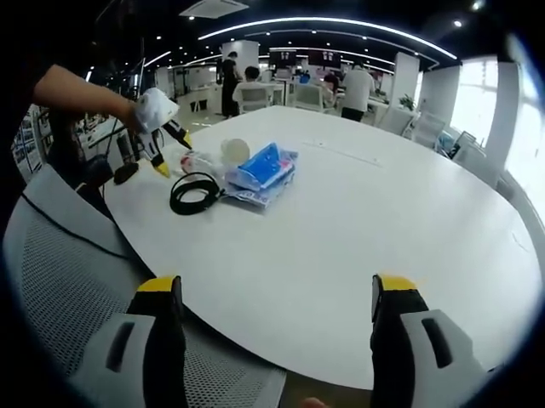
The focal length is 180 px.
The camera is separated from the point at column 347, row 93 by 213 centimeters.
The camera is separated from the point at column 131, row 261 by 22 centimeters.
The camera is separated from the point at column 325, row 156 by 52 centimeters.
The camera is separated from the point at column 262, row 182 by 35 centimeters.
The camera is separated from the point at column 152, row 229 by 28 centimeters.
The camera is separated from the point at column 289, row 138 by 62 centimeters.
